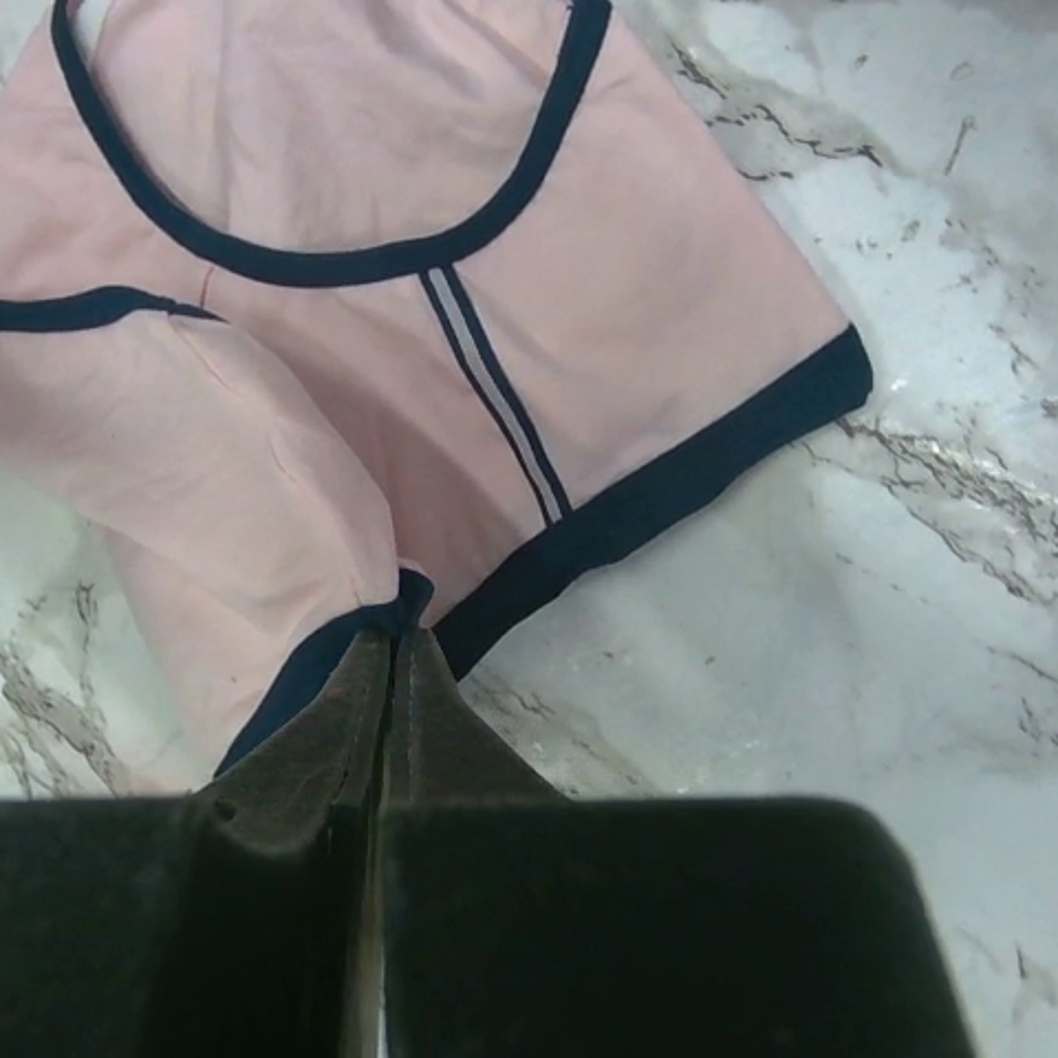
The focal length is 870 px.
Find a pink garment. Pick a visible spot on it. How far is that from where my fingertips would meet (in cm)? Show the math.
Where the fingertips would meet: at (400, 648), depth ≈ 14.9 cm
Pink garment: at (338, 296), depth ≈ 22.2 cm
Ahead = object depth − fingertip depth = 22.2 − 14.9 = 7.3 cm
Right of the fingertips ≈ -1.9 cm
Down from the fingertips ≈ -8.0 cm
Straight-line distance = √(ahead² + right² + down²) = √(7.3² + (-1.9)² + (-8.0)²) = 11.0 cm
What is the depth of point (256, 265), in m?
0.23
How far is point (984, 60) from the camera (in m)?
0.17
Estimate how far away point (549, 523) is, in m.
0.21
